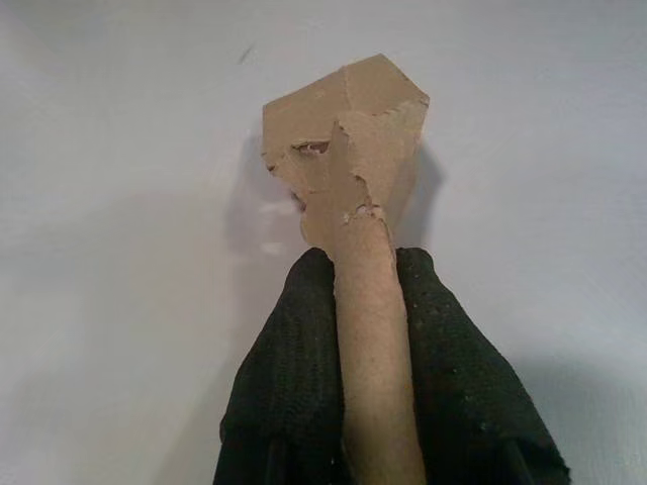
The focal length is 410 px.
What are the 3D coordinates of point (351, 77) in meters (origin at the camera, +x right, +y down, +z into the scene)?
(0.008, -0.054, 0.132)

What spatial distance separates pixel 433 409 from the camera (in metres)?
0.060

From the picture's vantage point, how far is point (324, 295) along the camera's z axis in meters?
0.075

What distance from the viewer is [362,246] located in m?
0.078

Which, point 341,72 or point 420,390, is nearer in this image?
point 420,390

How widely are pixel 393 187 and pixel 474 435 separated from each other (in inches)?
2.14

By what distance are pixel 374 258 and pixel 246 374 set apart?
3.0 cm

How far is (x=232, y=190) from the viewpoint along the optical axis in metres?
0.164

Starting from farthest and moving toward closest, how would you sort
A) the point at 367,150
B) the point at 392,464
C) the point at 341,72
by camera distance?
the point at 341,72, the point at 367,150, the point at 392,464

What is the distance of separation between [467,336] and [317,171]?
2.82 inches

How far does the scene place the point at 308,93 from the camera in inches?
5.56

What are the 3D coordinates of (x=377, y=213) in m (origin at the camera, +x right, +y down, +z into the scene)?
(0.011, -0.006, 0.083)

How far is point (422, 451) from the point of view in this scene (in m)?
0.062

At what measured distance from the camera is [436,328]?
0.066m

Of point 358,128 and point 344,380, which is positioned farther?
point 358,128

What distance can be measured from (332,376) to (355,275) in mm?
20

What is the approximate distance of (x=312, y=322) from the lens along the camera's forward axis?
68 mm

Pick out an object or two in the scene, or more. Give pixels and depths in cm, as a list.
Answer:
- cardboard [348,152]: 9.3 cm
